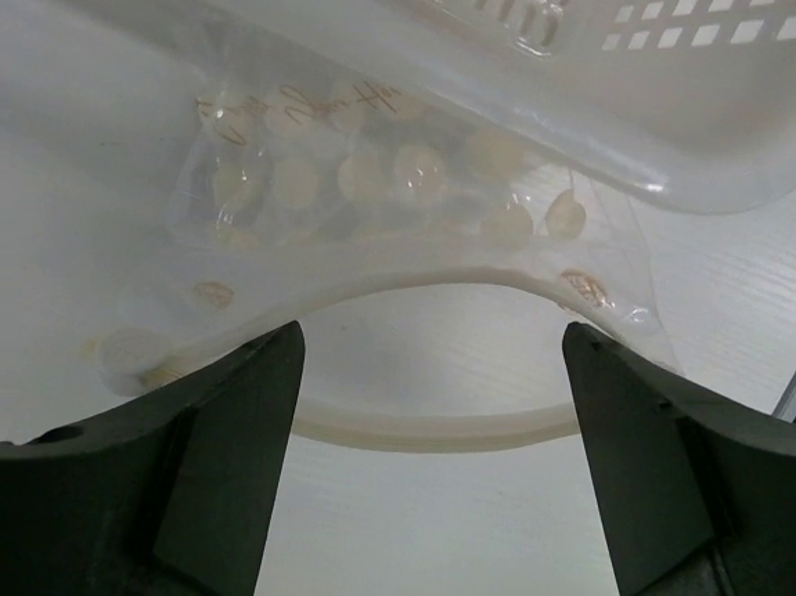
Q1. What is the lateral distance, with direction, from the gripper tips to the perforated basket at 699,67?
(1) left: 0.07 m (2) right: 0.07 m
A1. (2)

Q2. Still short of the perforated basket at 699,67 after the jaws advance 0.12 m straight ahead?
(1) Yes (2) No
A2. (2)

